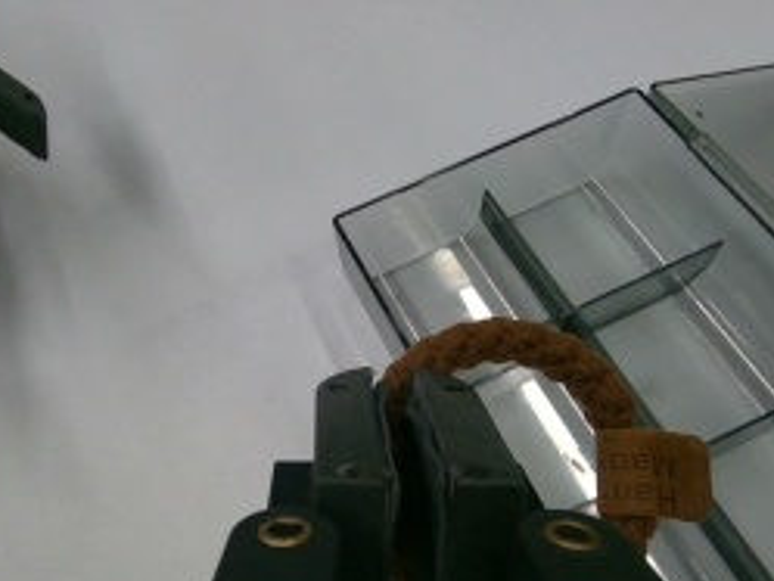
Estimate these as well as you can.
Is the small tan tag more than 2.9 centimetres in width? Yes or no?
No

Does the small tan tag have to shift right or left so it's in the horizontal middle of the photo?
Left

